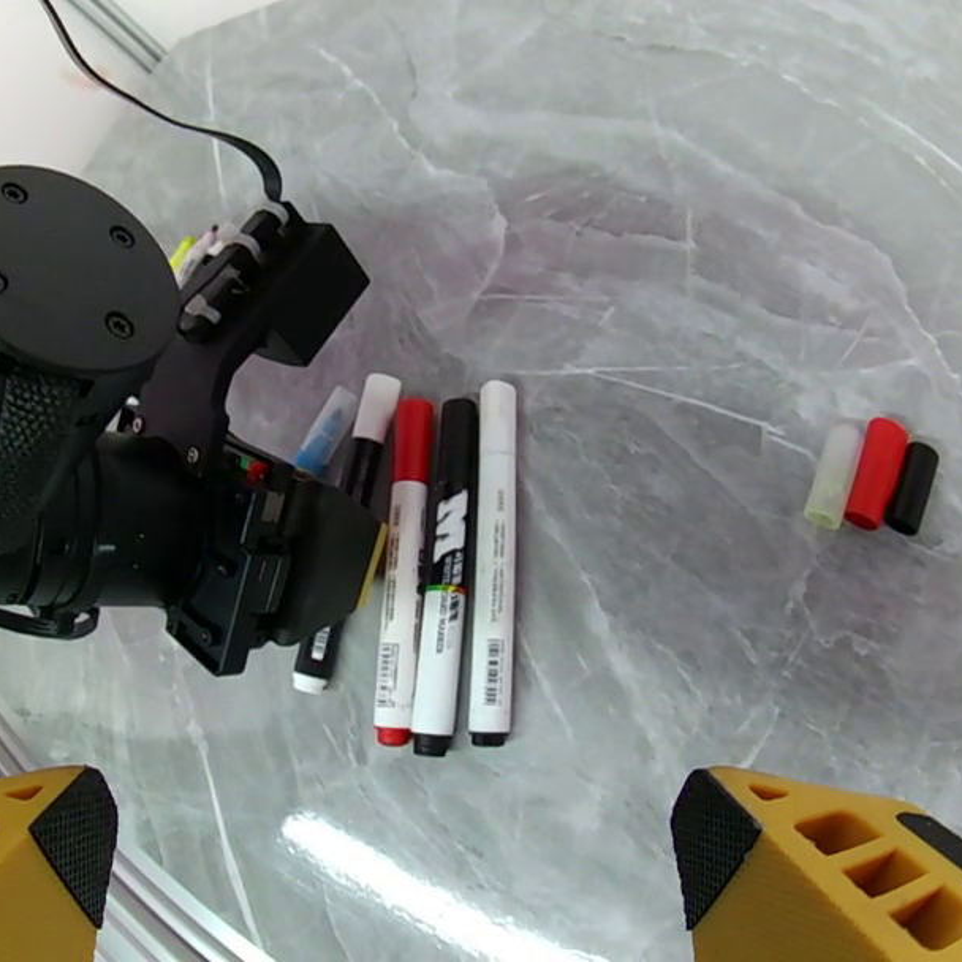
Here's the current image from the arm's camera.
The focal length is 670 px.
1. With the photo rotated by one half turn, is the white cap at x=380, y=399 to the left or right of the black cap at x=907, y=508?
right
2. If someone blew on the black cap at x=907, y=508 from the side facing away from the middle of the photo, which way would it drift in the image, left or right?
left
